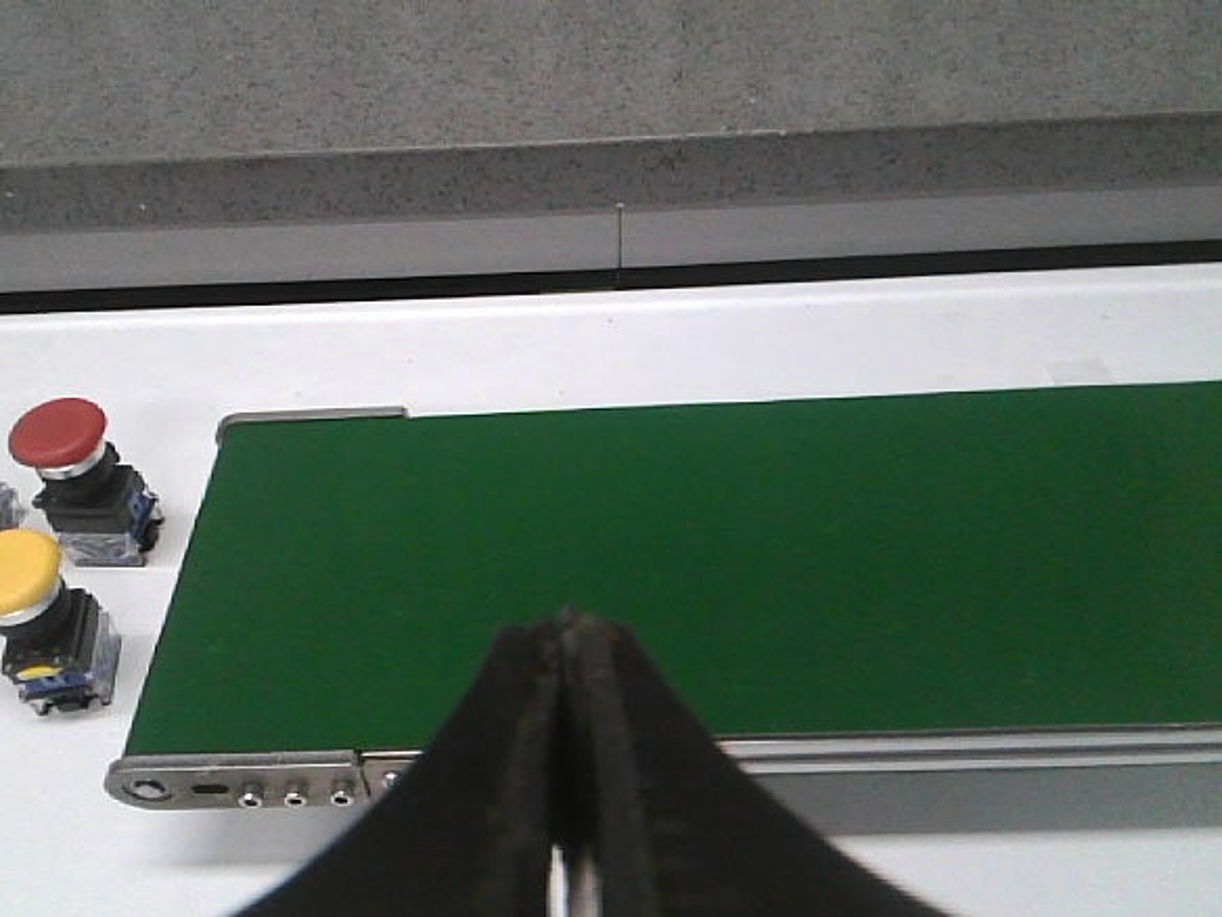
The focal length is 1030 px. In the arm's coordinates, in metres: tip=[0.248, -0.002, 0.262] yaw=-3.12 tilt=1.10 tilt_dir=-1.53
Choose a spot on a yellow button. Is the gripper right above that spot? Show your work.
Yellow button: pixel (5, 574)
Going straight down, the gripper lands: below the image
Offset right in the image ≈ -0.195 m
Offset up in the image ≈ 0.163 m
Image right, in the arm's axes = (cos(yaw), sin(yaw)) = (cos(-3.12), sin(-3.12)) = (-1.000, -0.022)
Image up, in the arm's axes = (-sin(yaw), cos(yaw)) = (0.022, -1.000)
Move = offset right * image right + offset up * image up = -0.195 * (-1.000, -0.022) + 0.163 * (0.022, -1.000) = (0.199, -0.159) m
New position = tip + move = (0.248, -0.002) + (0.199, -0.159) = (0.447, -0.161) m
Length of the move = sqrt(0.199^2 + (-0.159)^2) = 0.255 m
Lined up (within 0.02 m)? 0.255 >= 0.02, so no
